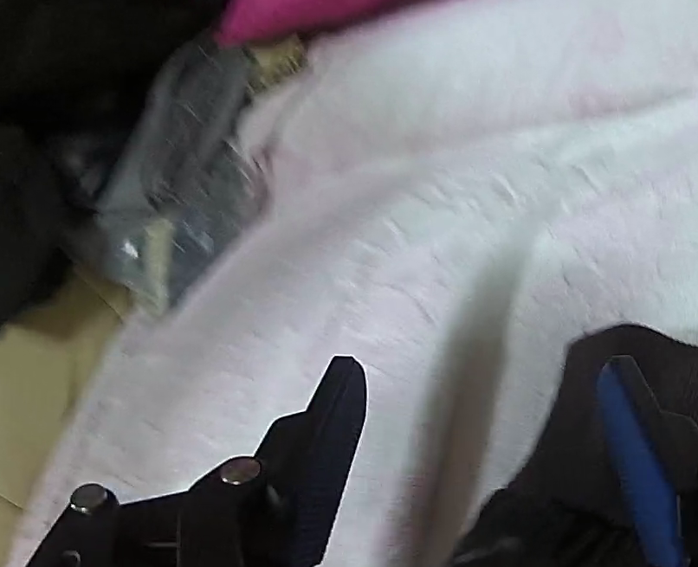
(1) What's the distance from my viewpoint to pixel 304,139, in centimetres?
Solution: Around 50.3 centimetres.
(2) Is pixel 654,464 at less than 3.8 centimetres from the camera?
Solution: no
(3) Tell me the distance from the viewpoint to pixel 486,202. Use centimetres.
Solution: Maybe 32.5 centimetres.
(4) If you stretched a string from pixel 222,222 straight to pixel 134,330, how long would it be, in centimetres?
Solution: About 14.4 centimetres apart.
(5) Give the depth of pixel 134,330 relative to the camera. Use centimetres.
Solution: The camera is 51.3 centimetres from pixel 134,330.
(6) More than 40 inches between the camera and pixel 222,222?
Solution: no
